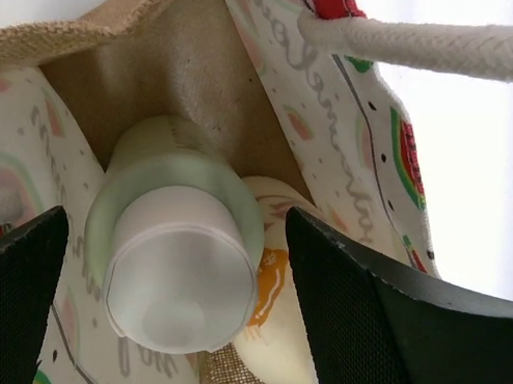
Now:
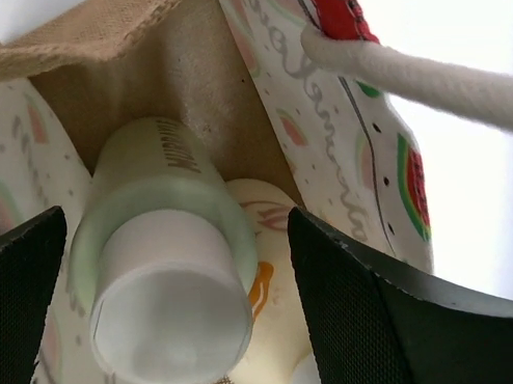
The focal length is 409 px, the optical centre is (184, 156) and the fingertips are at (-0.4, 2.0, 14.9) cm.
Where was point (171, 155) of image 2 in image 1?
[180, 140]
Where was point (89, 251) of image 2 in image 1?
[103, 228]
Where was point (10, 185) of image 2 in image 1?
[30, 166]
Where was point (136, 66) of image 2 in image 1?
[147, 66]
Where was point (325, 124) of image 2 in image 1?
[328, 113]
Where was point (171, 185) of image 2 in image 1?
[179, 163]
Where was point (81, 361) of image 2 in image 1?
[97, 341]
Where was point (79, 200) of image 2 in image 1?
[93, 191]
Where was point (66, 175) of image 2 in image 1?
[82, 169]
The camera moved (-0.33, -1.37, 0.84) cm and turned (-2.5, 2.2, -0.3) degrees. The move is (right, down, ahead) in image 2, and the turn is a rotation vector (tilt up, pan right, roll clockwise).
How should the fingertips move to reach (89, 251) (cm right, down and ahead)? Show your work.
Same point in image 1: (103, 228)
Lens distortion: small
Without the rotation = (103, 228) rotated by (2.5, -2.2, 0.3) degrees = (87, 210)
Disparity in y = 210 - 251 = -41 px
Pixels from centre = 210 - 156 = 54 px
Depth = (focal length * move down - pixels from centre * move ahead) / disparity = (409 * (-1.37) - 54 * 0.84) / (-41) = (-560.33 - 45.36) / (-41) = -605.69 / (-41) = 14.8 cm
Right of the camera = (x - centre x) * depth / focal length = (89 - 184) * 14.8 / 409 = -3.4 cm
Down from the camera = (y - centre y) * depth / focal length = (251 - 156) * 14.8 / 409 = 3.4 cm
From the fingertips = (right, down, depth) - fingertips = (-3.4, 3.4, 14.8) - (-0.4, 2.0, 14.9) = (-3.0, 1.4, -0.1) cm
Between the fingers? maybe
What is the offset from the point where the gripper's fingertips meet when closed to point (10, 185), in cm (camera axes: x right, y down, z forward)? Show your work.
Same point in image 1: (30, 166)
Lens distortion: small
Without the rotation = (30, 166) rotated by (2.5, -2.2, 0.3) degrees = (12, 147)
Disparity in y = 147 - 185 = -38 px
Pixels from centre = 147 - 156 = -9 px
Depth = (focal length * move down - pixels from centre * move ahead) / disparity = (409 * (-1.37) - (-9) * 0.84) / (-38) = (-560.33 - (-7.56)) / (-38) = -552.77 / (-38) = 14.5 cm
Right of the camera = (x - centre x) * depth / focal length = (10 - 184) * 14.5 / 409 = -6.2 cm
Down from the camera = (y - centre y) * depth / focal length = (185 - 156) * 14.5 / 409 = 1.0 cm
From the fingertips = (right, down, depth) - fingertips = (-6.2, 1.0, 14.5) - (-0.4, 2.0, 14.9) = (-5.8, -1.0, -0.4) cm
Between the fingers? no
